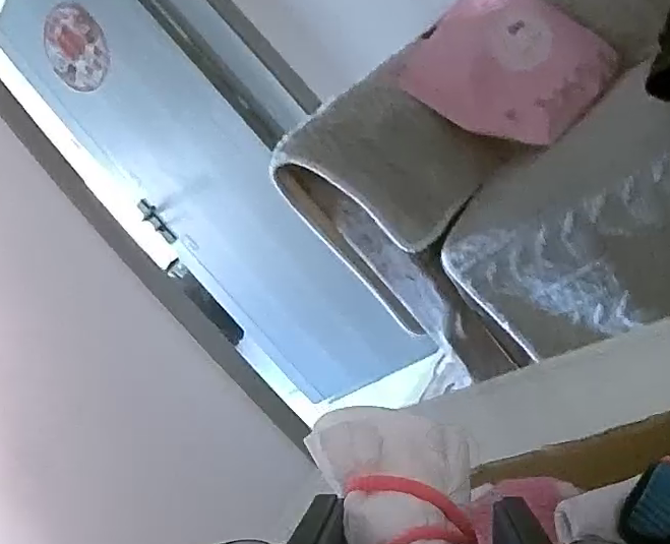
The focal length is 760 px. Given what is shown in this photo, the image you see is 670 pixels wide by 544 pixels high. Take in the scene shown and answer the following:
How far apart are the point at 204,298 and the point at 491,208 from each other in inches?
59.30

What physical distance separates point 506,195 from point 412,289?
0.893ft

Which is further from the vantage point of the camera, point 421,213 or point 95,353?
point 95,353

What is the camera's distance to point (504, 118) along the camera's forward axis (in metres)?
1.421

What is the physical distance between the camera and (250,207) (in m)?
2.335

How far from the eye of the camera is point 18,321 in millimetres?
1479

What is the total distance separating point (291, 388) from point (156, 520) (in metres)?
1.228

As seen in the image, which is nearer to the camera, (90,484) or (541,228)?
(541,228)

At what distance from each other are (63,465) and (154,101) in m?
1.251

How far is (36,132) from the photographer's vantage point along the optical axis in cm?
161.7

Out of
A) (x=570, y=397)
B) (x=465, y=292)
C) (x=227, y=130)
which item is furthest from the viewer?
(x=227, y=130)

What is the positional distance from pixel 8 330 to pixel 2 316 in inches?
1.27

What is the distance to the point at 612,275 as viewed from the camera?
1.143 m

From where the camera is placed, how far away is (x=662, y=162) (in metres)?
1.002

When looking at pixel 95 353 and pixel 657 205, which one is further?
pixel 95 353

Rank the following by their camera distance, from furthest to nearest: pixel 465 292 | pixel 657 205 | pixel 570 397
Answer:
pixel 465 292 > pixel 657 205 > pixel 570 397

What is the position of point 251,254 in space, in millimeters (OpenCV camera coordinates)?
(-269, -57, 2449)

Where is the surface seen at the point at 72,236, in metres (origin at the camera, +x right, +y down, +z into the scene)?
(-0.575, -0.085, 1.598)

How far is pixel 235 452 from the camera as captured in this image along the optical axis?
163.5cm

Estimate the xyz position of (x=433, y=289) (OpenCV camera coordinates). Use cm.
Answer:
(18.6, 3.2, 143.4)

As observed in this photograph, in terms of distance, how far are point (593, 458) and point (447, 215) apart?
111.2 centimetres

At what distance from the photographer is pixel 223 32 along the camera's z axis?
6.825 feet

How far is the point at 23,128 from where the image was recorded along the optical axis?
160.5 centimetres
